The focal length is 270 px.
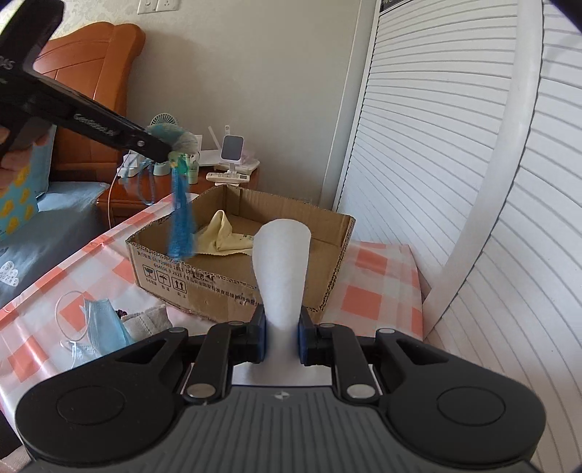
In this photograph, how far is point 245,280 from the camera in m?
0.370

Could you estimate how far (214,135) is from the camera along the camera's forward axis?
944 millimetres

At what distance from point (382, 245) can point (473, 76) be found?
397 mm

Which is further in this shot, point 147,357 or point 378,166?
point 378,166

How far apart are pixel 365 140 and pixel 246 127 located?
1.476 feet

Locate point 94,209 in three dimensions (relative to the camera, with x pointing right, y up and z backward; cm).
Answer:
(-57.0, 12.3, -67.8)

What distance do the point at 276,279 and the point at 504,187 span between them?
31.3 cm

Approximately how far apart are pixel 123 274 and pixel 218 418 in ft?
1.273

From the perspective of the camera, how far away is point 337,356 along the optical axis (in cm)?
7.2

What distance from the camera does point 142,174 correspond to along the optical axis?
833 millimetres

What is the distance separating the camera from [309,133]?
98.9 cm

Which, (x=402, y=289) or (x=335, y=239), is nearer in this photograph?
(x=402, y=289)

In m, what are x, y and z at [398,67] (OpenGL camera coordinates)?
(0.326, 0.504, -0.570)

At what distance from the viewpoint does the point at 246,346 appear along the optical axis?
0.090 meters

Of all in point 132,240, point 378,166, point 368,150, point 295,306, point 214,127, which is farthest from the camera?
point 214,127

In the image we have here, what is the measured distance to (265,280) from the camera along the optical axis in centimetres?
13.4

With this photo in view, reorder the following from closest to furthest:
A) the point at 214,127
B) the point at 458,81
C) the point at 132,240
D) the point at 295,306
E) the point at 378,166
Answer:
the point at 295,306
the point at 132,240
the point at 458,81
the point at 378,166
the point at 214,127

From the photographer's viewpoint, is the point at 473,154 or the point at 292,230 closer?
the point at 292,230

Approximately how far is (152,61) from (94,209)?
616mm

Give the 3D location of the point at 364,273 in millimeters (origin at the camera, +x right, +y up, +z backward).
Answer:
(139, -40, -437)

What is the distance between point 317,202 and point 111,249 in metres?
0.913

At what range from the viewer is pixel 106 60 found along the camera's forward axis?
0.633m

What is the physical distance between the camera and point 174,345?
7.5 cm
